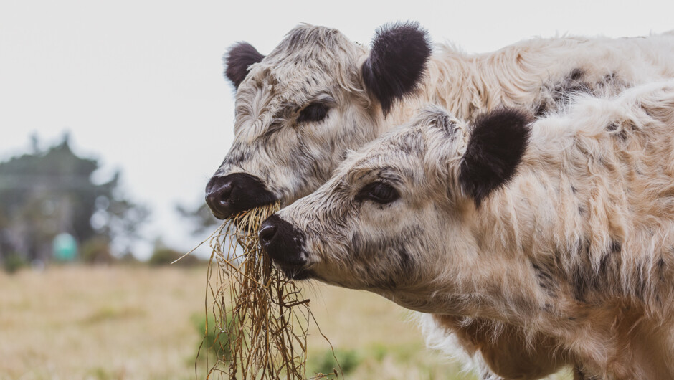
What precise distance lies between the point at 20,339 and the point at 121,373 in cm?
364

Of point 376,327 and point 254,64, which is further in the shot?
point 376,327

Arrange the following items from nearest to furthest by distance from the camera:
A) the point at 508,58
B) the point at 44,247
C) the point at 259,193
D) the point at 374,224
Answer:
the point at 374,224, the point at 259,193, the point at 508,58, the point at 44,247

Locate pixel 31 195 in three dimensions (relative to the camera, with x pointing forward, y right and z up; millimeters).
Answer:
(54094, -23722, -417)

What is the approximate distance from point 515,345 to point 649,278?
0.99 m

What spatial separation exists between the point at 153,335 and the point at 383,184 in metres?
7.58

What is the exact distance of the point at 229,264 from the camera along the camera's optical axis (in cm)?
411

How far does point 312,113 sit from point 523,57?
1751 millimetres

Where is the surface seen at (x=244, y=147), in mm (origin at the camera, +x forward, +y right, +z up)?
(4719, -628, 289)

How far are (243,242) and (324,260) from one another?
2.55 ft

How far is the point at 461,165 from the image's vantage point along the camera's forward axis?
12.0ft

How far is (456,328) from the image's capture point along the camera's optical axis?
446 centimetres

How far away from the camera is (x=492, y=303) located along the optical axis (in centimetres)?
382

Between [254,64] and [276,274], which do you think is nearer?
[276,274]

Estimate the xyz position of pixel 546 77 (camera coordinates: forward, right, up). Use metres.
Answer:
(5.14, 1.54, 0.83)

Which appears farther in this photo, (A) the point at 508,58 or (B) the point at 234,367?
(A) the point at 508,58

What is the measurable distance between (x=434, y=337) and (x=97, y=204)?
177 feet

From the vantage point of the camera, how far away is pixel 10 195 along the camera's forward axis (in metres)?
57.1

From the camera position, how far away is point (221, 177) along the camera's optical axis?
4.47 meters

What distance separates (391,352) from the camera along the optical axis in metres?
8.20

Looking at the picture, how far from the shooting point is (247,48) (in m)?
5.63

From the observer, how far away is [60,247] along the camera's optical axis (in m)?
39.3

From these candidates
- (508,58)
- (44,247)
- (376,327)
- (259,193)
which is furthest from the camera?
(44,247)
